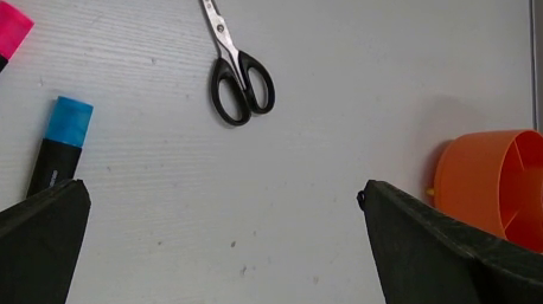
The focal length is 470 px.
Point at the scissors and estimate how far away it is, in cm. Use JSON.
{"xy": [232, 66], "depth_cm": 41.1}
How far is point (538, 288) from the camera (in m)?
0.06
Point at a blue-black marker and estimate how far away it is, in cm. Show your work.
Pixel: (58, 156)
Edges: (42, 145), (79, 155)
Apparent size = sqrt((79 - 42)^2 + (155 - 145)^2) = 38 px
Physical size ≈ 2.6 cm
Depth = focal length * physical size / apparent size = 470 * 2.6 / 38 = 32.2 cm
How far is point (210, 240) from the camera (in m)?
0.40
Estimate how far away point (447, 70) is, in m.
0.60
